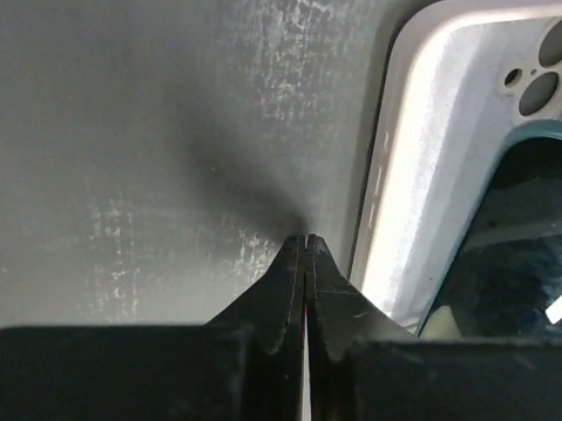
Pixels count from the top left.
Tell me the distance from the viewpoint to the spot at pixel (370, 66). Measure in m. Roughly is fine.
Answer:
Roughly 0.12 m.
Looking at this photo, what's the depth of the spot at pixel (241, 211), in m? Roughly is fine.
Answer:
Somewhere near 0.14 m.
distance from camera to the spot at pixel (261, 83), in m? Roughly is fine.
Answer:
It's roughly 0.11 m from the lens.
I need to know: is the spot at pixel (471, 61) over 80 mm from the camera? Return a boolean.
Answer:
true
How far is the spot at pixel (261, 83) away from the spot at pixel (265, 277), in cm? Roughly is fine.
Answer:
My estimate is 5 cm.
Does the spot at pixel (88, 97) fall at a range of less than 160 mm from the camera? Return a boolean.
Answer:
true
